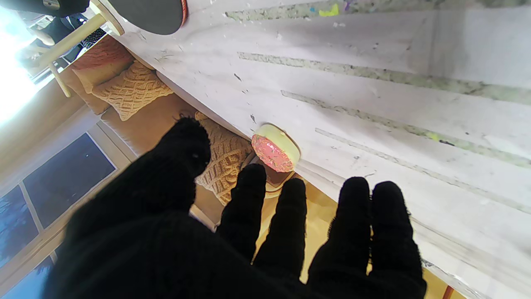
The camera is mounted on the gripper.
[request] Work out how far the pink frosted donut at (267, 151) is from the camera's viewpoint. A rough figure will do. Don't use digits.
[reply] Thirty-three centimetres
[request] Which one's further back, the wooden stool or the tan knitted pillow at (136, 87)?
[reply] The tan knitted pillow
